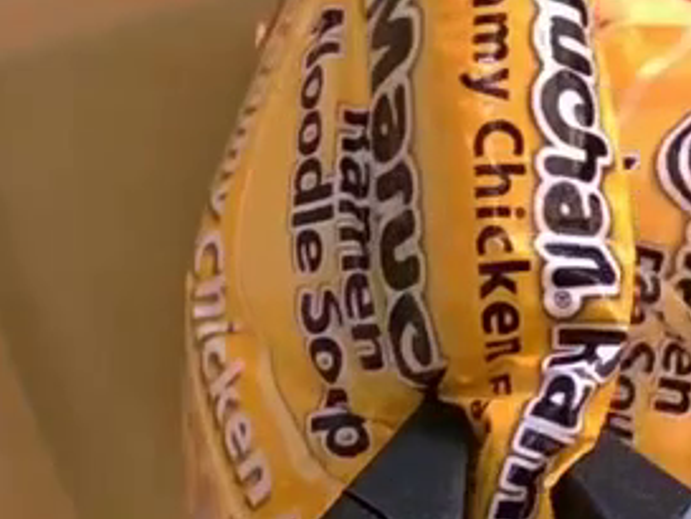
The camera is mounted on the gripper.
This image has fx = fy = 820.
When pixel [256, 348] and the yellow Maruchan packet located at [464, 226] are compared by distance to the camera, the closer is the yellow Maruchan packet located at [464, 226].
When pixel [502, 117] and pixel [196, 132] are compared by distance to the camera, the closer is pixel [502, 117].
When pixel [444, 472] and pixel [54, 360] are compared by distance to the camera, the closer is pixel [444, 472].
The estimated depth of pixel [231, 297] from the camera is 4.9 inches.
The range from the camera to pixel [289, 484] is 4.3 inches.
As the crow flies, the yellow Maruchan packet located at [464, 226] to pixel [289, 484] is 1.7 inches.
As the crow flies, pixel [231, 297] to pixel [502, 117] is 2.1 inches.
